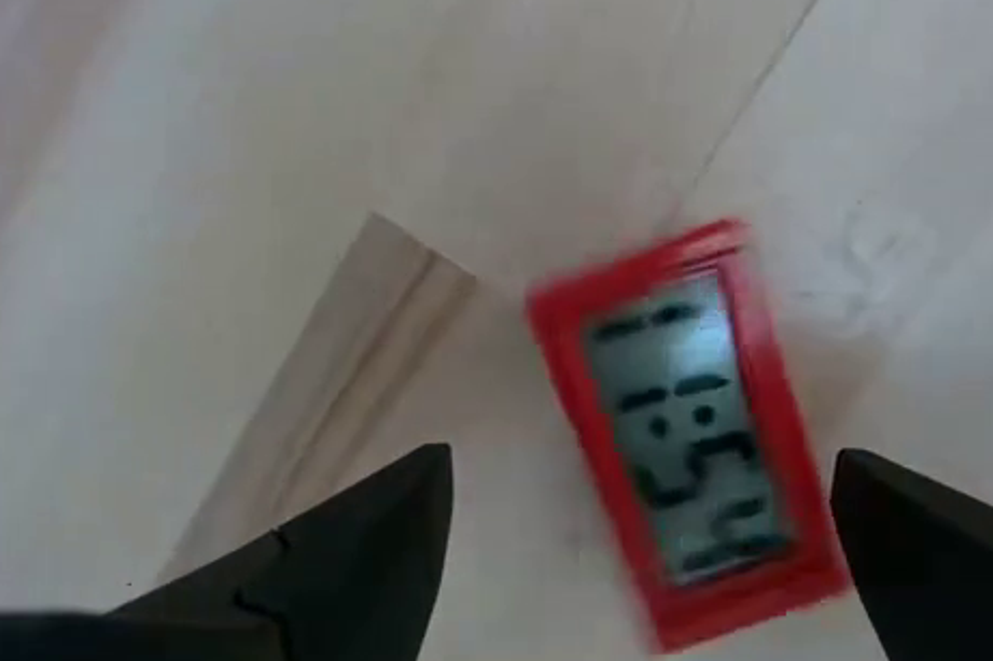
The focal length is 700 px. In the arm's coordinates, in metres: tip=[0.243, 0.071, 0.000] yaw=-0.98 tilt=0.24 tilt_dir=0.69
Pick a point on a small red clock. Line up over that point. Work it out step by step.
Small red clock: at (692, 431)
Where the gripper would land: (647, 475)
Offset right in the image ≈ 0.007 m
Offset up in the image ≈ 0.006 m
Image right, in the arm's axes = (cos(yaw), sin(yaw)) = (cos(-0.98), sin(-0.98)) = (0.557, -0.830)
Image up, in the arm's axes = (-sin(yaw), cos(yaw)) = (0.830, 0.557)
Move = offset right × image right + offset up × image up = 0.007 × (0.557, -0.830) + 0.006 × (0.830, 0.557) = (0.009, -0.002) m
Goal = tip + move = (0.243, 0.071) + (0.009, -0.002) = (0.252, 0.069) m
Length of the move = √(0.009² + (-0.002)²) = 0.009 m
Lined up before the move (within 0.02 m)? 0.009 < 0.02, so yes
